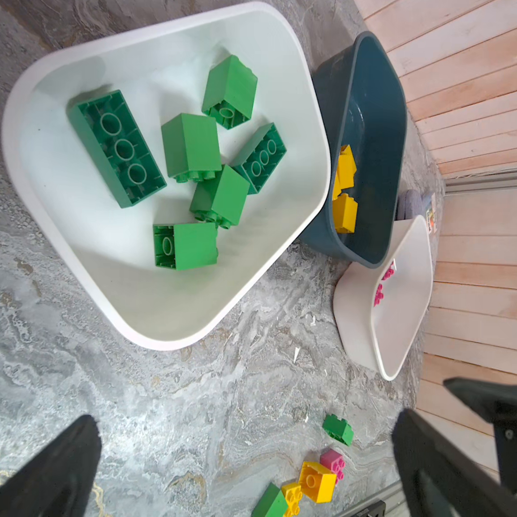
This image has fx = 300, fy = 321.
Operator: Ignore everything else; how wide is the green lego at pixel (231,84)?
Robot: 4.2 centimetres.
Operator: Distance of the white container at pixel (160,305) from the lens?
Robot: 23.0 centimetres.
